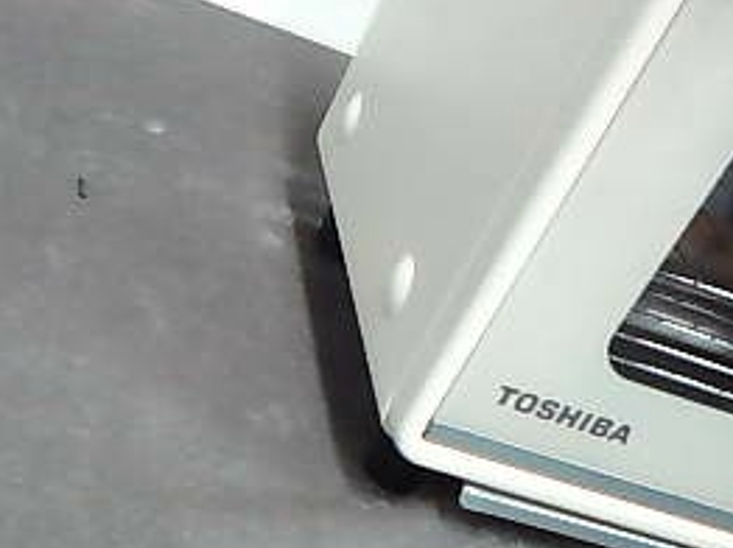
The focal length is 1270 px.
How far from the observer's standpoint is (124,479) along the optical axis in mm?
337

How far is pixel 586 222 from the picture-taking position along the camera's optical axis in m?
0.323

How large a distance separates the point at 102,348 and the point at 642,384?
15.9 centimetres

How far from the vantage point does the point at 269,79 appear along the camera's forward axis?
664 mm

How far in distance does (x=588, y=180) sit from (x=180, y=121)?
28.7 centimetres

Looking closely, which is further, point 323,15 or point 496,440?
point 323,15

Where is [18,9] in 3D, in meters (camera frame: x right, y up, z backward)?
(-0.164, 0.125, -0.596)

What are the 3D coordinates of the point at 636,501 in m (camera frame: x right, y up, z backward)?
(0.078, -0.067, -0.377)

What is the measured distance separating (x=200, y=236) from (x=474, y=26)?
5.52 inches

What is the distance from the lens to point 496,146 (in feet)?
1.144

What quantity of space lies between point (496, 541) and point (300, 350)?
3.77 inches

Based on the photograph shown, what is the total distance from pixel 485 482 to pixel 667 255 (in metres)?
0.081

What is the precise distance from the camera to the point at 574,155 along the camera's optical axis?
12.35 inches

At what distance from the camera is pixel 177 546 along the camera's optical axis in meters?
0.323

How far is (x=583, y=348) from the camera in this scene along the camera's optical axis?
0.345 m

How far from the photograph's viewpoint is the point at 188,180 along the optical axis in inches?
20.40

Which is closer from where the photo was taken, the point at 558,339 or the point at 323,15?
the point at 558,339

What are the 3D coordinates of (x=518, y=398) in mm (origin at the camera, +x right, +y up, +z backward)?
(41, -34, -352)

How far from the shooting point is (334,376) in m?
0.435

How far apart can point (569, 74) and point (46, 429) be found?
0.164 metres
